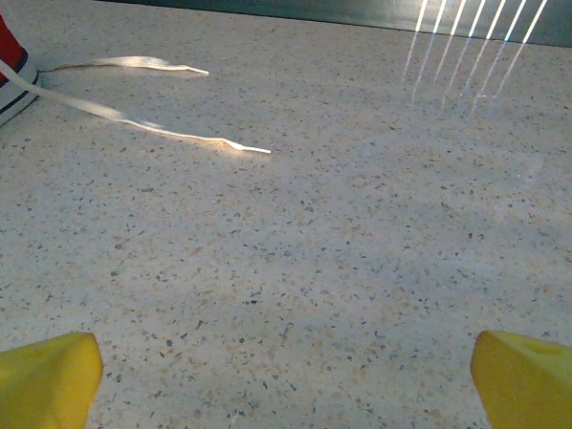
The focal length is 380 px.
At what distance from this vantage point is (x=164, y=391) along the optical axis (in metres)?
0.16

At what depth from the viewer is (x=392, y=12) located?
15.59 inches

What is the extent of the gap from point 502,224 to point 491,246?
2.2 centimetres

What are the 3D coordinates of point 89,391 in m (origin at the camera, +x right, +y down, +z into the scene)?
(-0.048, 0.043, 0.090)

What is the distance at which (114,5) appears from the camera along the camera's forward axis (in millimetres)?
425

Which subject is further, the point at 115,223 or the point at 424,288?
the point at 115,223

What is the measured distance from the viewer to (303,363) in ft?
0.55

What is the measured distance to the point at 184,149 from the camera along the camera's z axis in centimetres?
26.0

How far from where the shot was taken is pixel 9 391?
6.5 centimetres

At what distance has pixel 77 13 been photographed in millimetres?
406

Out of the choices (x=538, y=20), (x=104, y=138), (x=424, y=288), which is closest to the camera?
(x=424, y=288)

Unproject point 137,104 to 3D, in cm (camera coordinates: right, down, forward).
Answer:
(-11.9, -8.8, 29.5)

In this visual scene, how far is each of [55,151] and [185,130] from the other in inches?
3.51

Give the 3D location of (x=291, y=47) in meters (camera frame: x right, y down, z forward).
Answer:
(0.005, -0.165, 0.368)

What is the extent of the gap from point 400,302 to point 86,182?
0.20 m

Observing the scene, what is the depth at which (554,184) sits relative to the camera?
0.819ft

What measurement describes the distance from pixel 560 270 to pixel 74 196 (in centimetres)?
28.4

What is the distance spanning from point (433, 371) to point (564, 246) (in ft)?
0.39

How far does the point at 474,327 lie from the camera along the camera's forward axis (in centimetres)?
18.1

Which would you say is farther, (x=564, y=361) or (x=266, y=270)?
(x=266, y=270)

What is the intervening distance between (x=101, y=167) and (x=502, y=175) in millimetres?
269

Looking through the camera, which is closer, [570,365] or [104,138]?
[570,365]

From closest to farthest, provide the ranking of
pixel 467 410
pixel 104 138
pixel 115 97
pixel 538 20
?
pixel 467 410, pixel 104 138, pixel 115 97, pixel 538 20
